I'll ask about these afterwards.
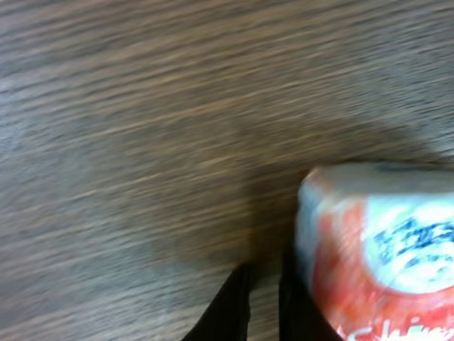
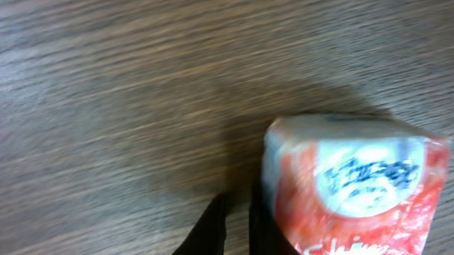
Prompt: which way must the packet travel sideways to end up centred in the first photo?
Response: left

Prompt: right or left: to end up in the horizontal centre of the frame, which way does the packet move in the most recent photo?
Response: left

